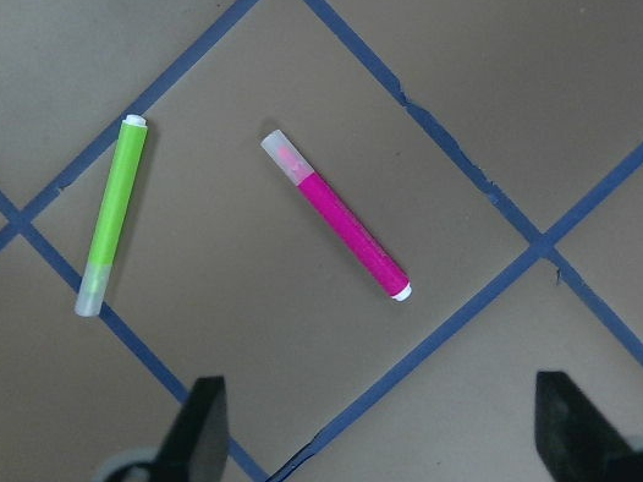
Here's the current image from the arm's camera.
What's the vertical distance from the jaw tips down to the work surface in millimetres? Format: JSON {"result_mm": 205}
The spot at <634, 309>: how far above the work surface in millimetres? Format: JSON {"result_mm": 0}
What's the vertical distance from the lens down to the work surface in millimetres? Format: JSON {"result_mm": 361}
